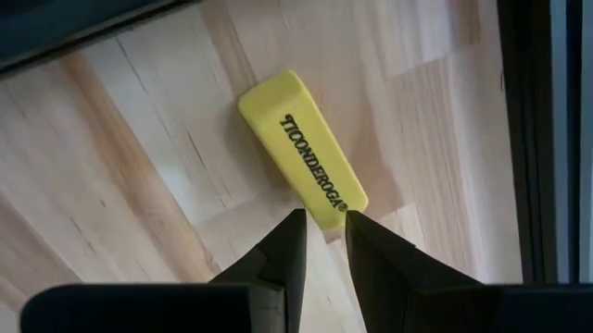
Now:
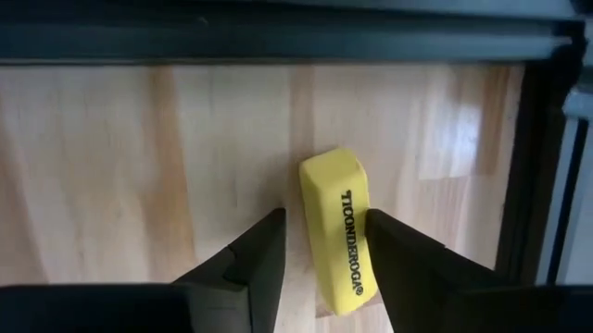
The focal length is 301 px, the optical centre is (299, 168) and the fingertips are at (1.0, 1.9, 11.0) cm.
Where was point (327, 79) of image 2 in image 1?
[240, 3]
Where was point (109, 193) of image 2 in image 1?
[85, 187]
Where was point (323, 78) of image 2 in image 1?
[236, 3]
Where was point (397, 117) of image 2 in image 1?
[339, 19]
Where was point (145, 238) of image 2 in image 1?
[137, 218]
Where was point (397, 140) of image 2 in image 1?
[348, 43]
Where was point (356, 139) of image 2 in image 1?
[299, 57]
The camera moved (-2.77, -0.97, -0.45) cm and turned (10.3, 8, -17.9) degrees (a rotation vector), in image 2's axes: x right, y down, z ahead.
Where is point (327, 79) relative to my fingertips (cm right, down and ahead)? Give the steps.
Same point in image 1: (240, 3)
Lens distortion: small
Without the rotation = (240, 3) rotated by (-10.3, -8, 17.9) degrees = (246, 48)
Shift in x = 246 - 327 = -81 px
Pixels from centre = 246 - 299 = -53 px
Depth = (focal length * move right - pixels from centre * move ahead) / shift = (301 * (-2.77) - (-53) * (-0.45)) / (-81) = (-833.77 - 23.85) / (-81) = -857.62 / (-81) = 10.6 cm
Right of the camera = (x - centre x) * depth / focal length = (327 - 299) * 10.6 / 301 = 1.0 cm
Down from the camera = (y - centre y) * depth / focal length = (79 - 168) * 10.6 / 301 = -3.1 cm
Offset = (right, down, depth) - fingertips = (1.0, -3.1, 10.6) - (1.0, 1.9, 11.0) = (0.0, -5.0, -0.4) cm
Between the fingers? no
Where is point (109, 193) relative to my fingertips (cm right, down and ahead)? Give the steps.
Same point in image 1: (85, 187)
Lens distortion: small
Without the rotation = (85, 187) rotated by (-10.3, -8, 17.9) degrees = (9, 164)
Shift in x = 9 - 109 = -100 px
Pixels from centre = 9 - 299 = -290 px
Depth = (focal length * move right - pixels from centre * move ahead) / shift = (301 * (-2.77) - (-290) * (-0.45)) / (-100) = (-833.77 - 130.5) / (-100) = -964.27 / (-100) = 9.6 cm
Right of the camera = (x - centre x) * depth / focal length = (109 - 299) * 9.6 / 301 = -6.1 cm
Down from the camera = (y - centre y) * depth / focal length = (193 - 168) * 9.6 / 301 = 0.8 cm
Offset = (right, down, depth) - fingertips = (-6.1, 0.8, 9.6) - (1.0, 1.9, 11.0) = (-7.1, -1.1, -1.4) cm
Between the fingers? no
